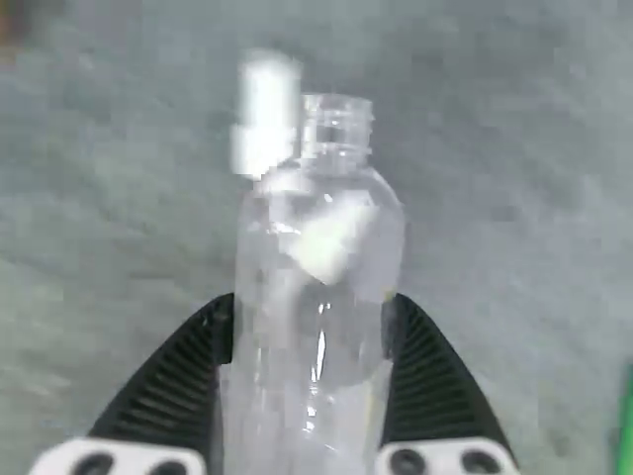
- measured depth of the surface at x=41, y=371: 18 centimeters
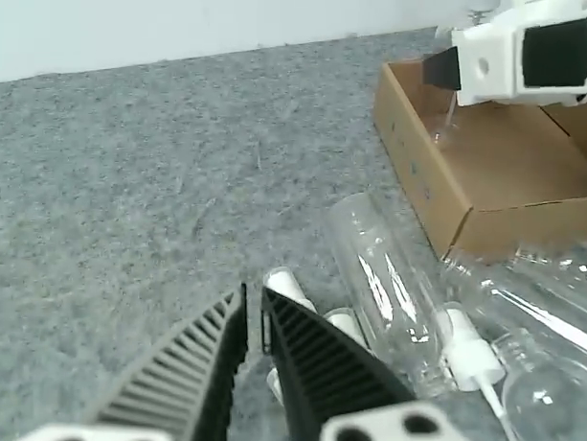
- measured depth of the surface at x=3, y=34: 46 centimeters
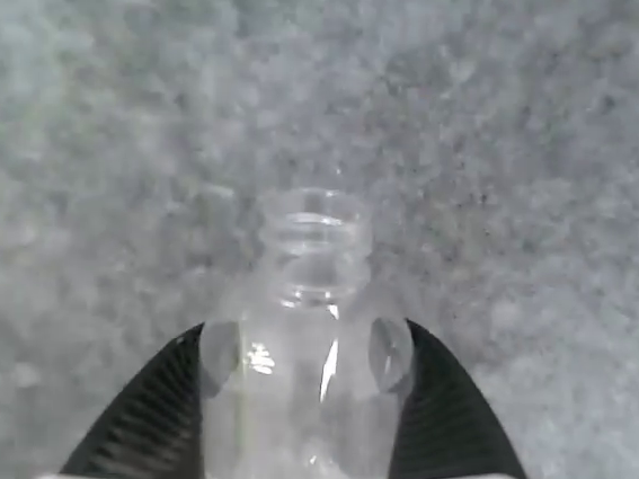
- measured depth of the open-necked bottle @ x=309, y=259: 12 centimeters
